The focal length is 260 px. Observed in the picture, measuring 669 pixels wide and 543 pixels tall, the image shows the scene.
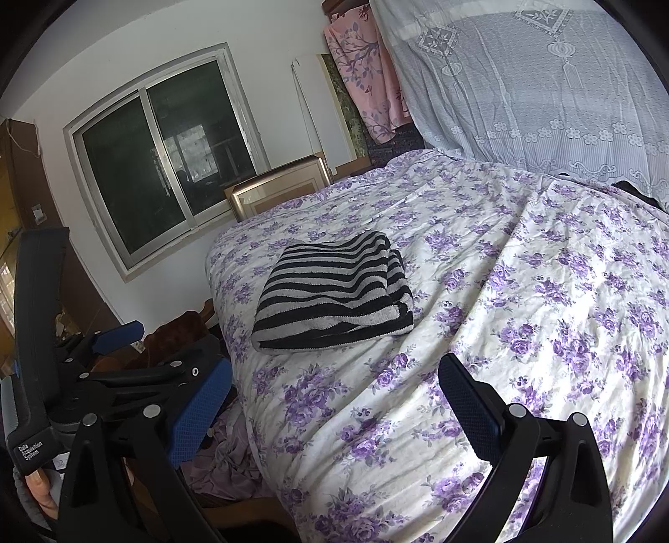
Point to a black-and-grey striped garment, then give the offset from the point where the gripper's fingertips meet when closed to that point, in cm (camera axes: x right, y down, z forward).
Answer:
(335, 293), offset (-0.3, -2.6, 18.7)

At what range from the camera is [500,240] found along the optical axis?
38.5cm

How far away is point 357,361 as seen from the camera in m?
0.273

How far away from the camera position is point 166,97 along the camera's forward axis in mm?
1023

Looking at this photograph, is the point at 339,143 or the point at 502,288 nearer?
the point at 502,288

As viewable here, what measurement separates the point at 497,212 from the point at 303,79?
151.2 centimetres

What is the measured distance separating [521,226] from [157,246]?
6.133ft

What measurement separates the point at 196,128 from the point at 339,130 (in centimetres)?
95.5

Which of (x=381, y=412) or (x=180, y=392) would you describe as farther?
(x=381, y=412)

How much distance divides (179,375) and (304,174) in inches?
63.55

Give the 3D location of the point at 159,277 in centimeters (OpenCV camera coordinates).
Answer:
(-115.8, -4.0, 138.1)

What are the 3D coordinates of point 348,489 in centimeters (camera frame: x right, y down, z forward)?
(1.0, 16.7, 15.9)

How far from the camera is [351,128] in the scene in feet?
5.051

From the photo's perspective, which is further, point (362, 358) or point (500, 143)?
point (500, 143)

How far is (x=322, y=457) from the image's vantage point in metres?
0.188

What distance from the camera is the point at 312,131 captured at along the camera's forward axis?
1.454 m

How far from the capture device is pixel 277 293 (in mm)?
323

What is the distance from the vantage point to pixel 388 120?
1.246 meters
